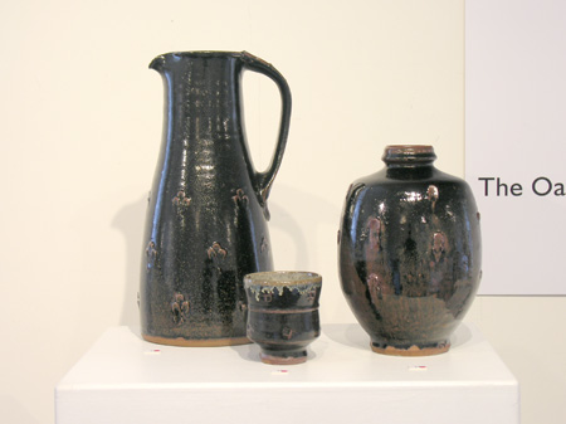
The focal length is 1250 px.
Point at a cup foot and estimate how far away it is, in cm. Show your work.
Pixel: (283, 357)
Edge pixels: (260, 357), (306, 357)
Size in pixels = 306 - 260 = 46 px
True size: about 5.0 cm
Distance from the camera = focal length * true size / size in pixels = 1250 * 5.0 / 46 = 135.9 cm
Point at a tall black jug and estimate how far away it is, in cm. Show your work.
Pixel: (205, 203)
Edge pixels: (193, 344), (218, 52)
Size in pixels = sqrt((218 - 193)^2 + (344 - 52)^2) = 293 px
True size: about 34.2 cm
Distance from the camera = focal length * true size / size in pixels = 1250 * 34.2 / 293 = 145.9 cm
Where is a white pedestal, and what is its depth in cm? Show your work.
Pixel: (286, 388)
Edge pixels: (59, 384), (516, 384)
Size in pixels = 516 - 59 = 457 px
True size: about 48.2 cm
Distance from the camera = focal length * true size / size in pixels = 1250 * 48.2 / 457 = 131.8 cm
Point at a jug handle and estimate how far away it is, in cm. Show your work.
Pixel: (283, 125)
Edge pixels: (268, 63), (268, 218)
Size in pixels = 218 - 63 = 155 px
True size: about 18.5 cm
Distance from the camera = focal length * true size / size in pixels = 1250 * 18.5 / 155 = 149.2 cm
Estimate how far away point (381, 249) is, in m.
1.364
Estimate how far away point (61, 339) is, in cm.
179.8
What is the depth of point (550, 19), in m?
1.743
